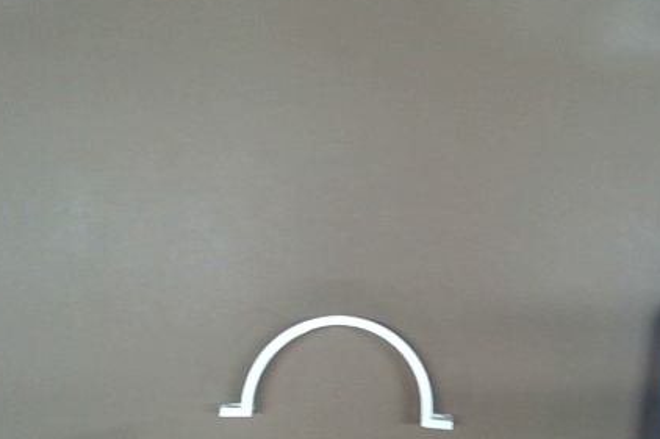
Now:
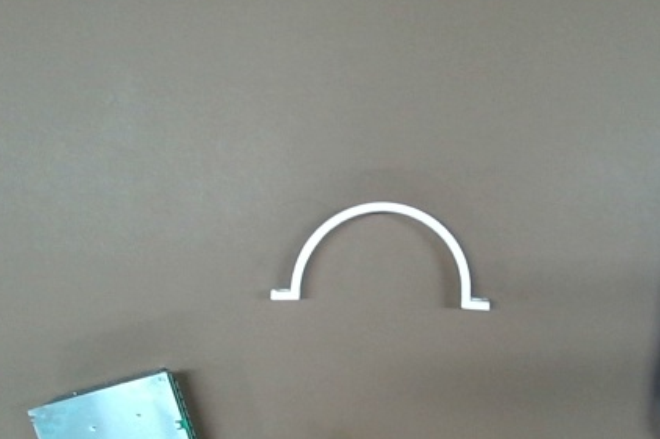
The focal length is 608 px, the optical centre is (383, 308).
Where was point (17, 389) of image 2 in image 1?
out of view
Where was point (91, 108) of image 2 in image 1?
[40, 215]
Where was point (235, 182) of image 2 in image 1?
[187, 291]
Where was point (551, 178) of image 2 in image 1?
[516, 290]
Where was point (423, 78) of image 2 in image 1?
[382, 188]
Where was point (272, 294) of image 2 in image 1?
[222, 410]
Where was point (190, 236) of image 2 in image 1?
[138, 347]
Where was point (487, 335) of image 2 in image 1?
out of view
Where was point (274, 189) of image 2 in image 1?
[227, 300]
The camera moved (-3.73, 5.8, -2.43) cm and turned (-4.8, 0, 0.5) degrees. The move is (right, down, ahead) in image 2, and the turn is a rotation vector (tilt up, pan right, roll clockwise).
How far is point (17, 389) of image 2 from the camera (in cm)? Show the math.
Match in image 1: out of view, so can't triangulate
Depth by eye ≈ 57.0 cm
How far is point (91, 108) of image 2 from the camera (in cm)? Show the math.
Match in image 1: (40, 215)
Lens distortion: small
Without the rotation = (40, 215) rotated by (4.8, 0, -0.5) degrees = (33, 165)
Disparity in x = 33 - 91 = -58 px
Pixels from centre = 33 - 383 = -350 px
Depth = (focal length × move right - pixels from centre × move ahead) / disparity = (608 × (-3.73) - (-350) × (-2.43)) / (-58) = (-2267.84 - 850.5) / (-58) = -3118.34 / (-58) = 53.8 cm
